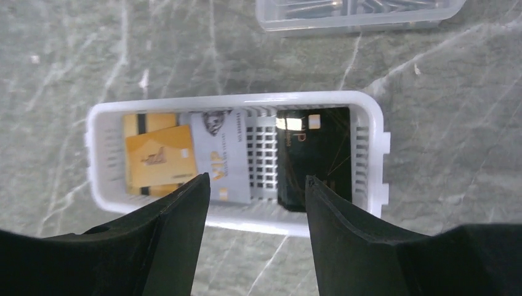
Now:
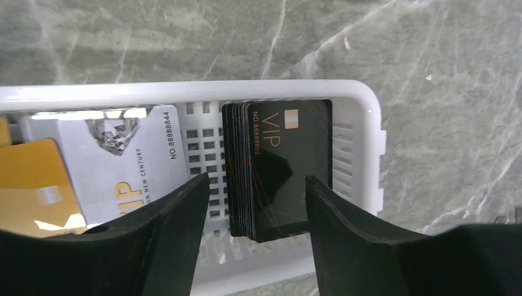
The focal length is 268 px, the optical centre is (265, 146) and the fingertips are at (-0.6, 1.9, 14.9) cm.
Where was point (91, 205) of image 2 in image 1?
[200, 161]
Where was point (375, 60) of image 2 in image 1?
[451, 83]
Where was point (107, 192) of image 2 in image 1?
[207, 156]
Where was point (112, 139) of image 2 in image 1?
[212, 127]
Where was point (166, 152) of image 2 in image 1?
[236, 137]
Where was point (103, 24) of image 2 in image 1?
[242, 67]
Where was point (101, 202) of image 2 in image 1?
[204, 161]
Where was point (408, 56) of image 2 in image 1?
[499, 78]
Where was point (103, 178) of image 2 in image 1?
[206, 148]
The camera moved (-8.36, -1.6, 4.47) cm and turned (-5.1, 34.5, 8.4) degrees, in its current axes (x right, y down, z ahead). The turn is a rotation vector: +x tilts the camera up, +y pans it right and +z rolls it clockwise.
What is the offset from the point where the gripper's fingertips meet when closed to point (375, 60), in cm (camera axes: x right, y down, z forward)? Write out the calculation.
In image 1: (451, 83)
Lens distortion: small
With the camera's turn undone = (451, 83) rotated by (5.1, -34.5, -8.4) degrees = (258, 58)
Shift in x = 258 - 375 = -117 px
Pixels from centre = 258 - 265 = -7 px
Depth = (focal length × move right - pixels from centre × move ahead) / shift = (268 × (-8.36) - (-7) × 4.47) / (-117) = (-2240.48 - (-31.29)) / (-117) = -2209.19 / (-117) = 18.9 cm
Right of the camera = (x - centre x) × depth / focal length = (375 - 265) × 18.9 / 268 = 7.8 cm
Down from the camera = (y - centre y) × depth / focal length = (60 - 146) × 18.9 / 268 = -6.1 cm
Offset = (right, down, depth) - fingertips = (7.8, -6.1, 18.9) - (-0.6, 1.9, 14.9) = (8.4, -8.0, 4.0) cm
Between the fingers? no
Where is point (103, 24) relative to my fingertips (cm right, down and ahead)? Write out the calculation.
In image 1: (242, 67)
Lens distortion: small
With the camera's turn undone = (242, 67) rotated by (5.1, -34.5, -8.4) degrees = (20, 30)
Shift in x = 20 - 103 = -83 px
Pixels from centre = 20 - 265 = -245 px
Depth = (focal length × move right - pixels from centre × move ahead) / shift = (268 × (-8.36) - (-245) × 4.47) / (-83) = (-2240.48 - (-1095.15)) / (-83) = -1145.33 / (-83) = 13.8 cm
Right of the camera = (x - centre x) × depth / focal length = (103 - 265) × 13.8 / 268 = -8.3 cm
Down from the camera = (y - centre y) × depth / focal length = (24 - 146) × 13.8 / 268 = -6.3 cm
Offset = (right, down, depth) - fingertips = (-8.3, -6.3, 13.8) - (-0.6, 1.9, 14.9) = (-7.7, -8.2, -1.1) cm
Between the fingers? no
